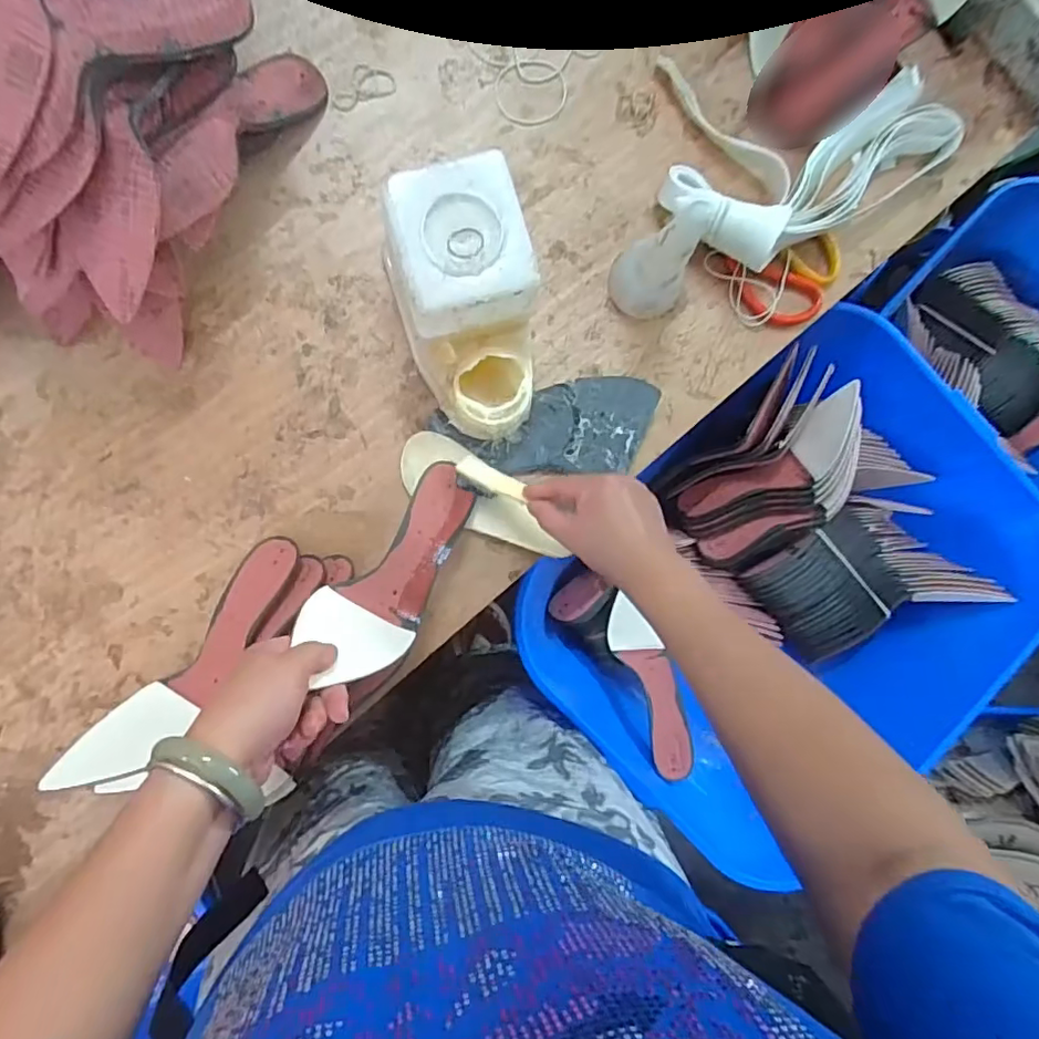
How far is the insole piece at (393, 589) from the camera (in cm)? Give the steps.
Edges: (471, 509), (310, 683)
Physical size ≈ 19.9 cm
Size in pixels = √((471 - 310)² + (683 - 509)²) = 237 px
Focal length ≈ 610 px
Distance from the camera = focal length × physical size / size in pixels = 610 × 19.9 / 237 = 51.2 cm
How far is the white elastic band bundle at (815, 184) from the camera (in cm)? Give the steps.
Edges: (670, 168), (935, 166)
Physical size ≈ 25.4 cm
Size in pixels = √((935 - 670)² + (168 - 166)²) = 265 px
Distance from the camera = focal length × physical size / size in pixels = 610 × 25.4 / 265 = 58.5 cm
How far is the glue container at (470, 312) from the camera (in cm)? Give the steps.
Edges: (429, 164), (504, 438)
Physical size ≈ 24.5 cm
Size in pixels = √((504 - 429)² + (438 - 164)²) = 284 px
Distance from the camera = focal length × physical size / size in pixels = 610 × 24.5 / 284 = 52.6 cm
